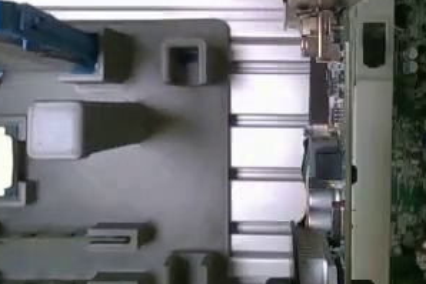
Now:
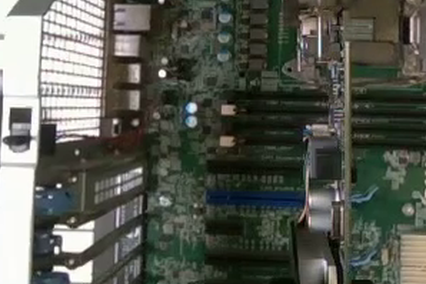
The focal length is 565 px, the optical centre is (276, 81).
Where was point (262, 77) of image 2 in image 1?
out of view
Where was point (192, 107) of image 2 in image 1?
[412, 53]
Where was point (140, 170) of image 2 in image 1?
hidden
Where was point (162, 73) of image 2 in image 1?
hidden
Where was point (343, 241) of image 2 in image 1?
on the gripper
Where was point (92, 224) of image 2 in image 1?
hidden
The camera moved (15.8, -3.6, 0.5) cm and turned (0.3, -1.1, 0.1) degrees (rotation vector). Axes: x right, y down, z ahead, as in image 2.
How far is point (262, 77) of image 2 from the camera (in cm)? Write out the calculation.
In image 1: out of view, so can't triangulate
Estimated depth ≈ 38.8 cm
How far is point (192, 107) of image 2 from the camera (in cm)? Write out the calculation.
In image 1: (412, 53)
Lens distortion: small
Without the rotation = (412, 53) rotated by (-0.3, 1.1, -0.1) degrees = (423, 56)
Shift in x = 423 - 192 = 231 px
Pixels from centre = 423 - 276 = 147 px
Depth = (focal length × move right - pixels from centre × move ahead) / shift = (565 × 15.8 - 147 × 0.5) / 231 = (8927 - 73.5) / 231 = 8853.5 / 231 = 38.3 cm
